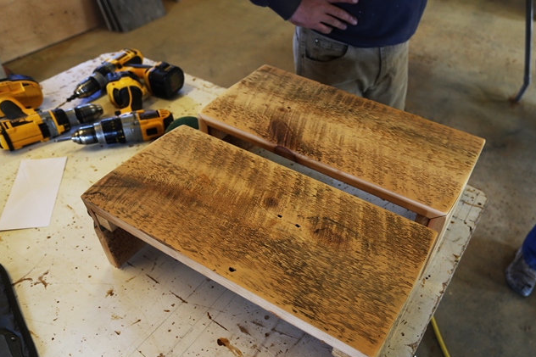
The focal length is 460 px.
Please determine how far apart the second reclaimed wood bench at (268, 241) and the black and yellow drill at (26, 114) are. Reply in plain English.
Measured point to point, the second reclaimed wood bench at (268, 241) and the black and yellow drill at (26, 114) are 68.1cm apart.
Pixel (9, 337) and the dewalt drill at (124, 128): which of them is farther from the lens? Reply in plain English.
For pixel (9, 337) versus the dewalt drill at (124, 128), the deeper object is the dewalt drill at (124, 128).
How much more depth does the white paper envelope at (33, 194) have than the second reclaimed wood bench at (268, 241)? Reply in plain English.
The depth of the white paper envelope at (33, 194) exceeds that of the second reclaimed wood bench at (268, 241) by 22.3cm.
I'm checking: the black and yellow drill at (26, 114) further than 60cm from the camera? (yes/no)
Yes
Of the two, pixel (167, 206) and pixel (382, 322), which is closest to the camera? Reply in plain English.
Between pixel (382, 322) and pixel (167, 206), the nearer to the camera turns out to be pixel (382, 322).
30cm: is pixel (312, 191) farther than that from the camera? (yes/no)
Yes
